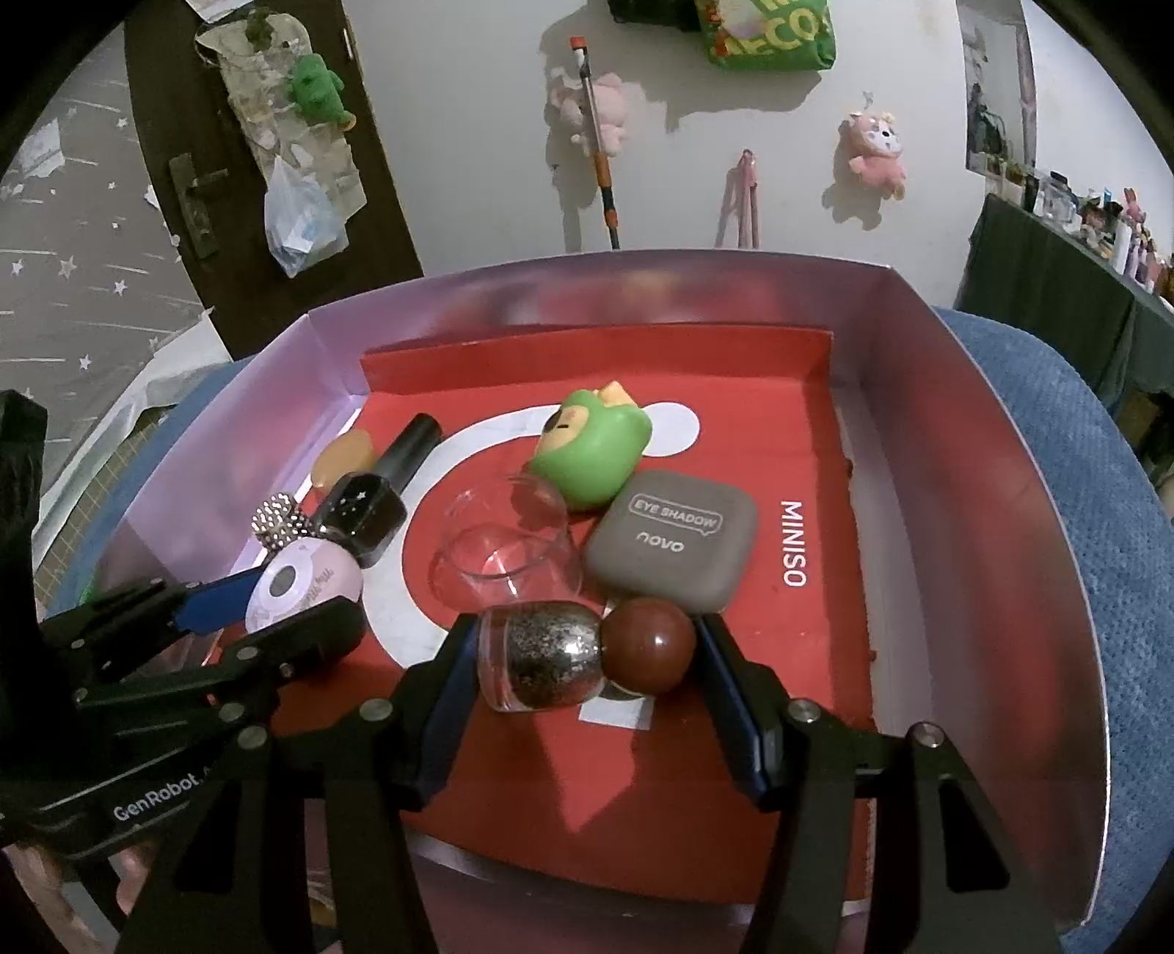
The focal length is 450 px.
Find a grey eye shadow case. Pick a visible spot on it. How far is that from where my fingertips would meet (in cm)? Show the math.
Where the fingertips would meet: pixel (591, 634), depth: about 12.9 cm
Grey eye shadow case: pixel (672, 547), depth: about 12.9 cm
Forward = object depth - fingertip depth = 12.9 - 12.9 = 0.0 cm
Right of the fingertips: about 2.3 cm
Down from the fingertips: about -2.6 cm
Straight-line distance = sqrt(forward^2 + right^2 + down^2) = sqrt(0.0^2 + 2.3^2 + (-2.6)^2) = 3.5 cm
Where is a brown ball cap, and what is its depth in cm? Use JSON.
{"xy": [651, 646], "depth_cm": 10.3}
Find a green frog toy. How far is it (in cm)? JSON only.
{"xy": [591, 459], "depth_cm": 14.5}
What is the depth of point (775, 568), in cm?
13.7
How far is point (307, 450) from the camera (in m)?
0.235
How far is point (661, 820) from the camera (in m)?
0.095
